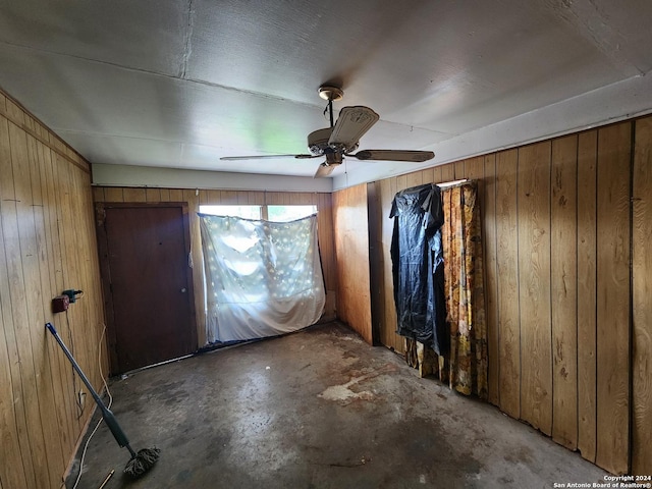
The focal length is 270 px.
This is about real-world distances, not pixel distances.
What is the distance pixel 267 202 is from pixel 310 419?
2779 mm

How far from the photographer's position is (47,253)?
1.82 m

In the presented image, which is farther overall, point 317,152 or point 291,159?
point 291,159

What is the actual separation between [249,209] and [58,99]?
241 cm

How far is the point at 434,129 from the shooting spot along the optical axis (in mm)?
2285

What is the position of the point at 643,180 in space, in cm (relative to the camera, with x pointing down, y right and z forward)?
(-35, 173, 149)

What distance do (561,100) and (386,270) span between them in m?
2.17

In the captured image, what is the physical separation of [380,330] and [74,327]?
3.09 meters

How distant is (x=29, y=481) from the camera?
1.35 m

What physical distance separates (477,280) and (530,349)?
0.61 m

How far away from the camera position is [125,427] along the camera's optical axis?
2.25 metres

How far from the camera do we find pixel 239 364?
10.6ft

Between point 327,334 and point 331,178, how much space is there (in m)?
2.42

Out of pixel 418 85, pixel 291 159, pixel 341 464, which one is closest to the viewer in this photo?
pixel 418 85

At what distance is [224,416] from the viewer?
2344mm

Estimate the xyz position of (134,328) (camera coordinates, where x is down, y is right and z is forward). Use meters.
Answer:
(0.98, -2.22, 3.17)

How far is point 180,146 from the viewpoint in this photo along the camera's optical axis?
251 cm

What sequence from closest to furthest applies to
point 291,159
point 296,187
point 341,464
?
point 341,464
point 291,159
point 296,187

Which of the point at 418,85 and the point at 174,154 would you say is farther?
the point at 174,154

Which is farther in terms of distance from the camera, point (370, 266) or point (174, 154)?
point (370, 266)

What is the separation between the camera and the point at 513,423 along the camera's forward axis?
2.12 meters

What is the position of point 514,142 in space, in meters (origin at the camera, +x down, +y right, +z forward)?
(-0.76, 1.41, 2.03)

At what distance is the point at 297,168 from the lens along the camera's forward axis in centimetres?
359
